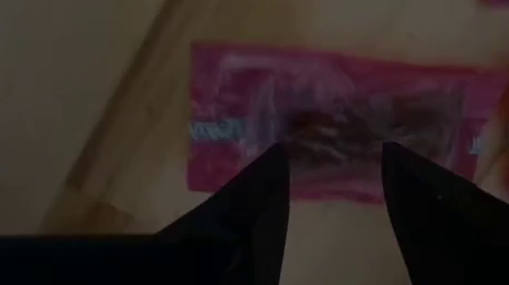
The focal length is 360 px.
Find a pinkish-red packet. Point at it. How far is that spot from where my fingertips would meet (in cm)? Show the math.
Where the fingertips would meet: pixel (338, 156), depth ≈ 11.0 cm
Pinkish-red packet: pixel (266, 89), depth ≈ 13.0 cm
Ahead = object depth − fingertip depth = 13.0 − 11.0 = 2.0 cm
Right of the fingertips ≈ -2.4 cm
Down from the fingertips ≈ -2.1 cm
Straight-line distance = √(ahead² + right² + down²) = √(2.0² + (-2.4)² + (-2.1)²) = 3.8 cm
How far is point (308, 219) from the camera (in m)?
0.142
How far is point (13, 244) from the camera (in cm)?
3.4
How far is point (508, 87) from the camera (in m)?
0.142
